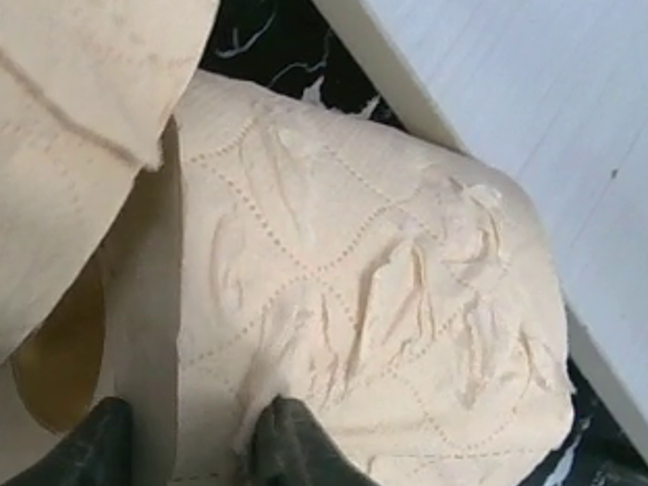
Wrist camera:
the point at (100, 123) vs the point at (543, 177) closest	The point at (100, 123).
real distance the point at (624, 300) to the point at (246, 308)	18 cm.
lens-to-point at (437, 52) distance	20 cm.
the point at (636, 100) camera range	26 cm.
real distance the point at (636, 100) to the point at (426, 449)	15 cm.
